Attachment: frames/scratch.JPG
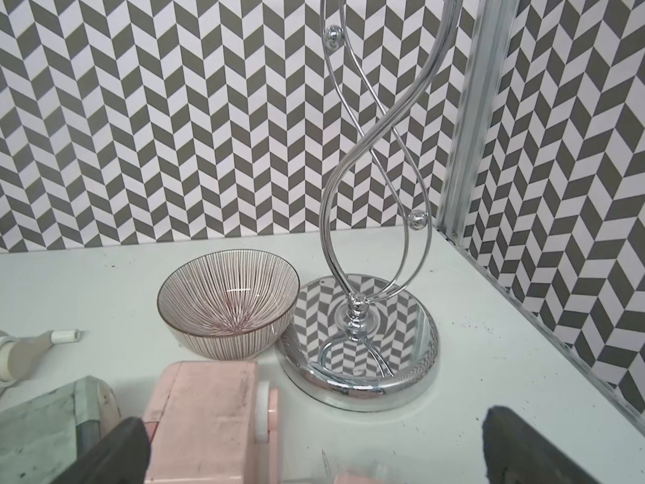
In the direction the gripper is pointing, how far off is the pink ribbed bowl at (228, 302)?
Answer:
about 23.8 centimetres
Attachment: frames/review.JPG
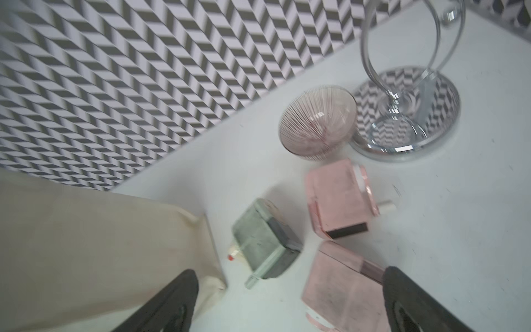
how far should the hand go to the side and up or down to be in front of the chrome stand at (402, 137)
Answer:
17.7 centimetres to the right / 1.1 centimetres up
